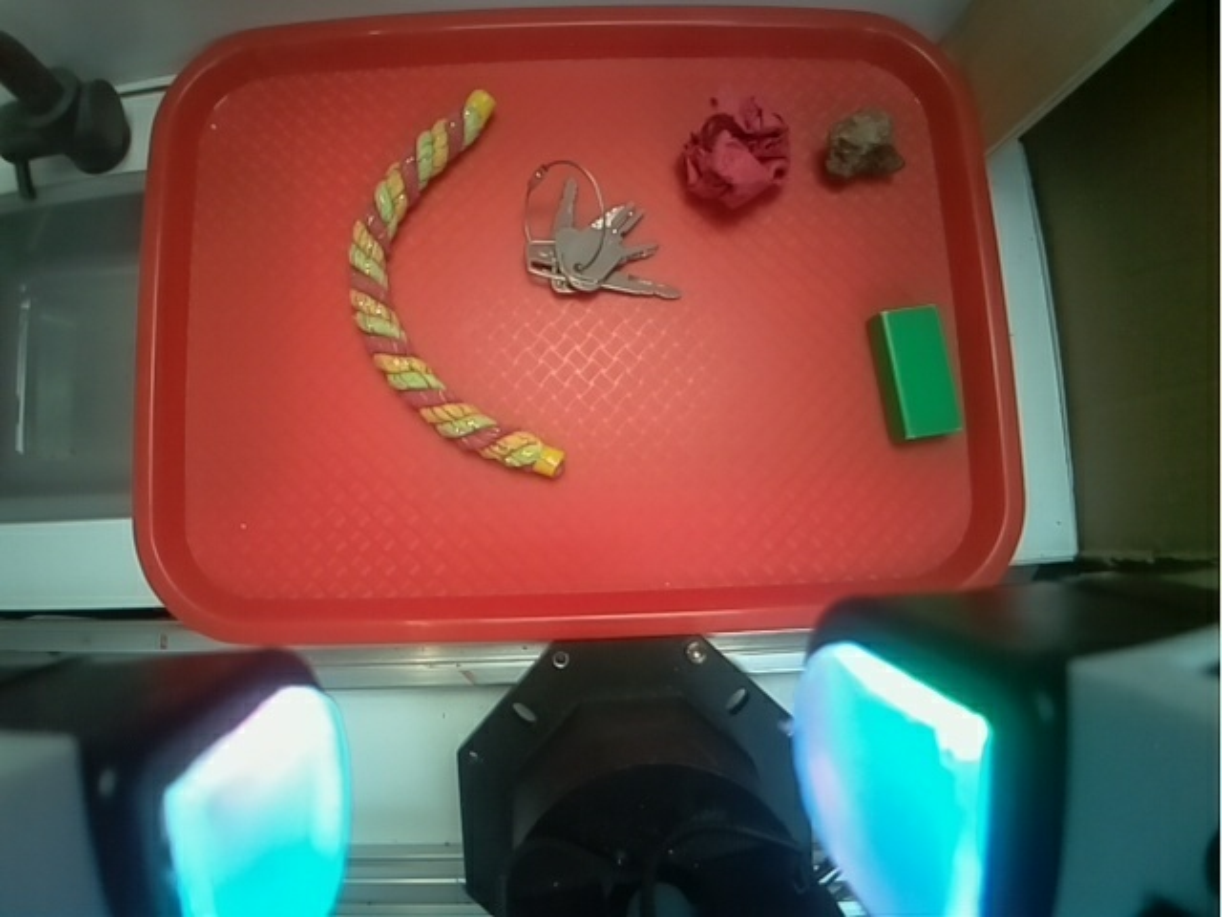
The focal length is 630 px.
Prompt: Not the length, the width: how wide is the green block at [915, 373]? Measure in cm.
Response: 3.4 cm

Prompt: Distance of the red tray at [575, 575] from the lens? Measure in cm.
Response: 29.1 cm

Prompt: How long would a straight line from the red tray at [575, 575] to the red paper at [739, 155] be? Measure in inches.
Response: 7.9 in

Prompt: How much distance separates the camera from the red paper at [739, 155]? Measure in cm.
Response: 27.2 cm

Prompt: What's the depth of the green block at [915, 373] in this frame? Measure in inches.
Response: 11.3 in

